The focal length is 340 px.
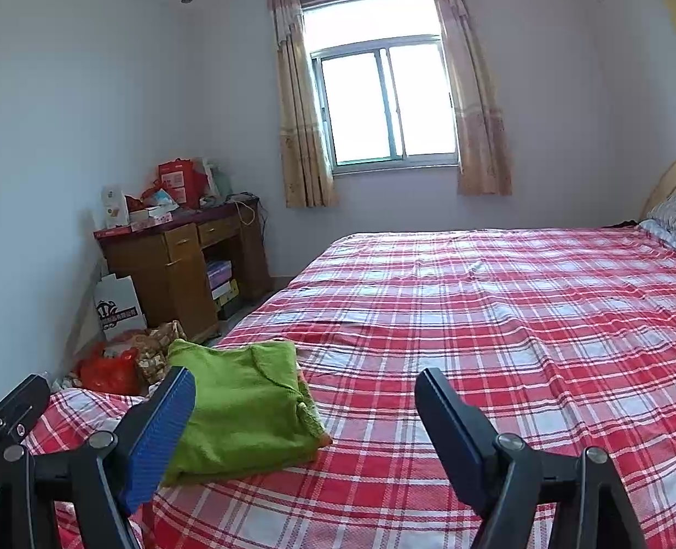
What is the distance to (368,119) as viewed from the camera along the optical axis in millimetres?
2288

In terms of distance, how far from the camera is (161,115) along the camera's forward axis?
2.101 meters

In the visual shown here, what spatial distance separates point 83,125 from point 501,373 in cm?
230.5

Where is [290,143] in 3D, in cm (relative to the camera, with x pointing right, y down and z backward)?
(-32.3, -94.4, -227.3)

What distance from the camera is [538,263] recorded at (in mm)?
941

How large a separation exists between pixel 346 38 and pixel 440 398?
2729mm

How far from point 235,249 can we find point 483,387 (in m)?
2.129

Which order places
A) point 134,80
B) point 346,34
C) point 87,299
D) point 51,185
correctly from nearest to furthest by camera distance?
point 51,185, point 87,299, point 134,80, point 346,34

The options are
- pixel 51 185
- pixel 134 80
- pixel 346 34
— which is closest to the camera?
pixel 51 185

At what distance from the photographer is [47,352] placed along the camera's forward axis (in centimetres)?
125.9

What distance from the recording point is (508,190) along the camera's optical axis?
202.3cm

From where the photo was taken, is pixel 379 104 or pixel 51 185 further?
pixel 379 104

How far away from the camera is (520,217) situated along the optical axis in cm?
209.8

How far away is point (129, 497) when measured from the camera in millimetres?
58

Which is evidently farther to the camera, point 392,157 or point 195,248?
point 392,157

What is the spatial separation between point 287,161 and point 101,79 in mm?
1486

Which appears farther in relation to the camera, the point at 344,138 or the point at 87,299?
the point at 344,138

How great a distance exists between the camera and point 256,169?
248.6 centimetres

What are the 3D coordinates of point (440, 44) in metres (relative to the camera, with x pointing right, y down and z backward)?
(0.792, -1.655, -1.945)

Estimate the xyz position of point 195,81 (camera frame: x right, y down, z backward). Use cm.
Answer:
(-118.2, -167.4, -235.9)

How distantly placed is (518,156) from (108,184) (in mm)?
2711

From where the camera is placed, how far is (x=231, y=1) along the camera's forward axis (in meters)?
2.089

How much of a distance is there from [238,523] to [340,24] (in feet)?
9.344
